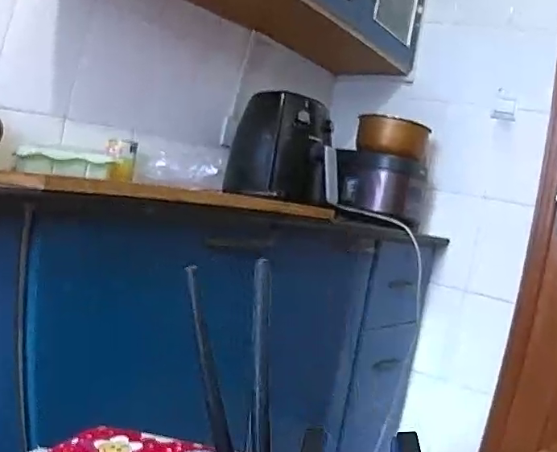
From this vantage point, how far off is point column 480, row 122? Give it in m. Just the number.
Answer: 1.469
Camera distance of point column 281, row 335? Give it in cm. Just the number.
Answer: 97.4
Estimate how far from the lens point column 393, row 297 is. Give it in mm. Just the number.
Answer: 1327
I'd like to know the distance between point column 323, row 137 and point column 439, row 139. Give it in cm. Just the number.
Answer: 50.1
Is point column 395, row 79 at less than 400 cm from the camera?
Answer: yes
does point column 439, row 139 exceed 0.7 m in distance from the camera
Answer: yes
